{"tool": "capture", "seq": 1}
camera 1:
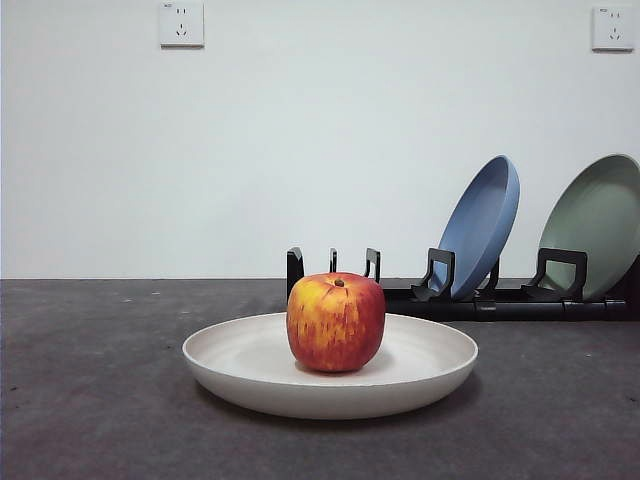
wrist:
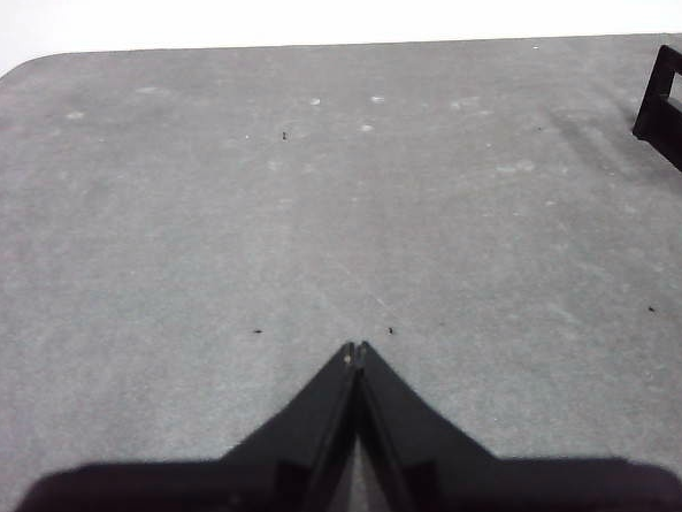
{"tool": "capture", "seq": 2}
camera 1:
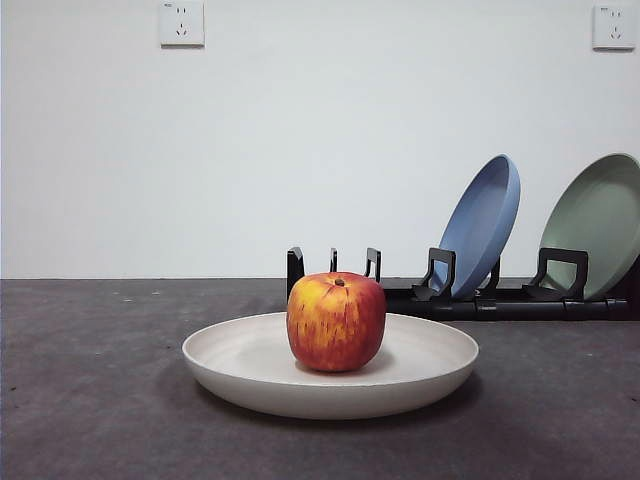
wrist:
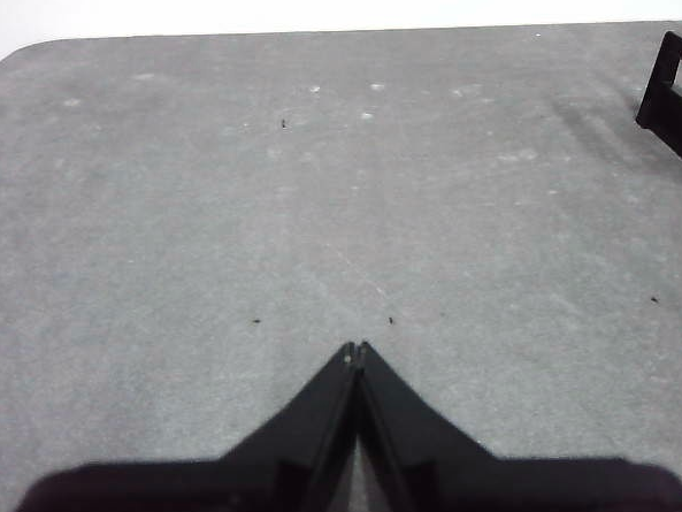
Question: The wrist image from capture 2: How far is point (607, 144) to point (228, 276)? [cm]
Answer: 32.9 cm

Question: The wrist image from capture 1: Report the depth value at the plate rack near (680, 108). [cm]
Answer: 41.1 cm

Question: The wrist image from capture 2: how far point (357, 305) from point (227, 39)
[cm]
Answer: 51.3 cm

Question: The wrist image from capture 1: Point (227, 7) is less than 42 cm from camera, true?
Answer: No

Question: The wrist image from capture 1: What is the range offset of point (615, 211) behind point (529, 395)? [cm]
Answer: 12.1 cm

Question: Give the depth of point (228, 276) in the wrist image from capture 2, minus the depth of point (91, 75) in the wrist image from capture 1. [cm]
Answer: -31.5 cm

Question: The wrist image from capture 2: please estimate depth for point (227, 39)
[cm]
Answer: 67.5 cm

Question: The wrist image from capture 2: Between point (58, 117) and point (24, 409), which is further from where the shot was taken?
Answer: Point (58, 117)

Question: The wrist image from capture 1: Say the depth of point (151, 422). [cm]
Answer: 24.6 cm

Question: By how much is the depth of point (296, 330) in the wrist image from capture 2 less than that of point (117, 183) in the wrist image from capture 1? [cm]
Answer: 14.1 cm

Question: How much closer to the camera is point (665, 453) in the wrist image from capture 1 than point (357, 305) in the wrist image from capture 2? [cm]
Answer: 6.9 cm

